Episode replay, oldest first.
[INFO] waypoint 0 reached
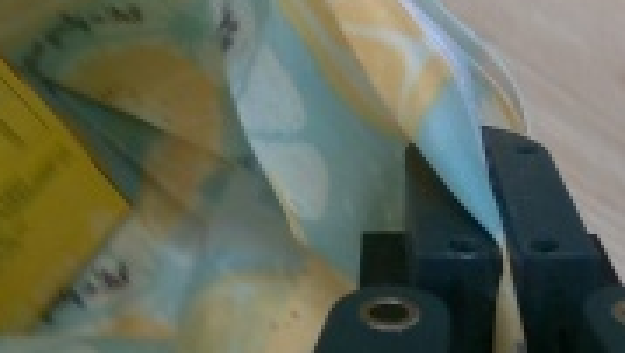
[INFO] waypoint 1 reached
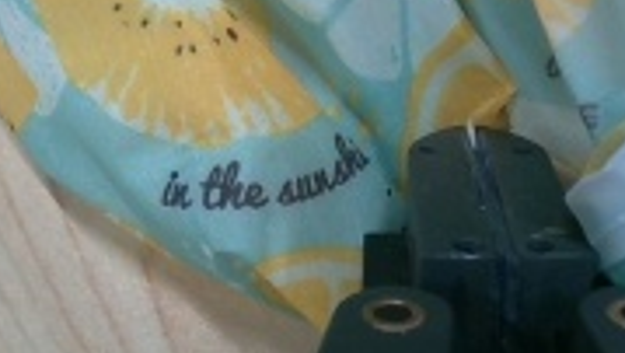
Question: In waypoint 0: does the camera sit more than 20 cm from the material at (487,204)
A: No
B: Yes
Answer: A

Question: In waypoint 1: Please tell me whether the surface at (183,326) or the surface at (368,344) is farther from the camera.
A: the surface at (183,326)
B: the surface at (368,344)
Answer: A

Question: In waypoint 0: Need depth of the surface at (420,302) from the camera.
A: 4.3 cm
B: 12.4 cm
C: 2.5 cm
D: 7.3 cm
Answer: D

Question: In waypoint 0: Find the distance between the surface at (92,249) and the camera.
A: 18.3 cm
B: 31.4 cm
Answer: A

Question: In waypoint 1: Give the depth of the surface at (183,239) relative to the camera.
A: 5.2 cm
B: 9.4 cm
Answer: B

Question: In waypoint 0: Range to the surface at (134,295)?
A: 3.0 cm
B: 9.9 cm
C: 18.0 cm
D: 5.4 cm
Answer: C

